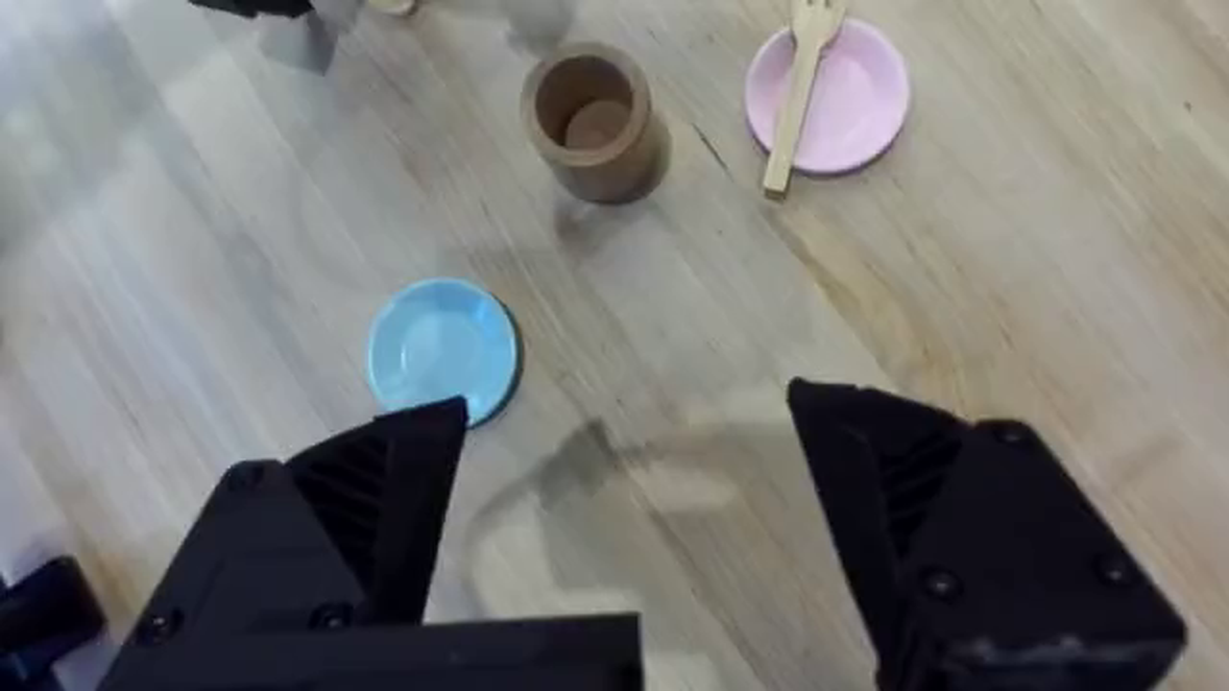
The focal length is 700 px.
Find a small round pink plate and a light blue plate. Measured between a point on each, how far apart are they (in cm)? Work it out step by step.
Small round pink plate: at (828, 95), depth ≈ 35.1 cm
Light blue plate: at (442, 350), depth ≈ 36.5 cm
Offset in the image plane ≈ 23.4 cm
Depth offset = 36.5 - 35.1 = 1.4 cm
Total distance = √(offset in the image plane² + depth offset²) = √(23.4² + 1.4²) = 23.4 cm
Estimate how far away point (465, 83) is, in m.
0.38
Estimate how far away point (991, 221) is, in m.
0.34
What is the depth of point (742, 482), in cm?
34.5
